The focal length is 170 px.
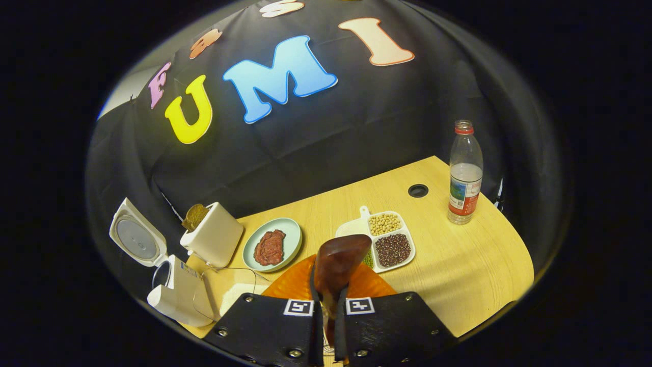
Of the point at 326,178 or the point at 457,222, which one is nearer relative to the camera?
the point at 457,222

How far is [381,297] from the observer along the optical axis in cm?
6.6

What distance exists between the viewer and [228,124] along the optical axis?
0.49m

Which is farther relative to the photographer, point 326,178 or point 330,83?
point 326,178

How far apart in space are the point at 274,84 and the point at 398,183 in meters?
0.53

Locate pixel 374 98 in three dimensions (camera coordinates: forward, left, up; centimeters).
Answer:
(42.3, -14.6, 31.0)

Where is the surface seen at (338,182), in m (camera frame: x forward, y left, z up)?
(0.590, -0.040, 0.017)

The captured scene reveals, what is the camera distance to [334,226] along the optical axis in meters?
0.41

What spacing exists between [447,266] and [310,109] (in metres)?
0.57

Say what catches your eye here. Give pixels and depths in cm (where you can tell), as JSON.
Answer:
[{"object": "white toaster", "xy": [214, 239], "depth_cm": 40.3}, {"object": "open rice cooker", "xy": [173, 293]}, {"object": "water bottle", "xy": [464, 173]}, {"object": "light wooden table", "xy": [473, 264]}, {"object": "dark wooden spoon", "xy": [338, 262], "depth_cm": 7.7}]

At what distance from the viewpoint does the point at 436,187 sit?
357 millimetres

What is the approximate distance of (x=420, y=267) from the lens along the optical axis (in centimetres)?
22.1

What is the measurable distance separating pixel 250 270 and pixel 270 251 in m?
0.10

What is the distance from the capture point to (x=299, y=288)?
8.3cm

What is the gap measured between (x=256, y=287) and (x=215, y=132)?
627 mm

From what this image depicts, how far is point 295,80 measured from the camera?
0.41 m

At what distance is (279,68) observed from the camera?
1.256 feet

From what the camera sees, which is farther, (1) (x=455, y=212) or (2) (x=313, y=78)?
(2) (x=313, y=78)
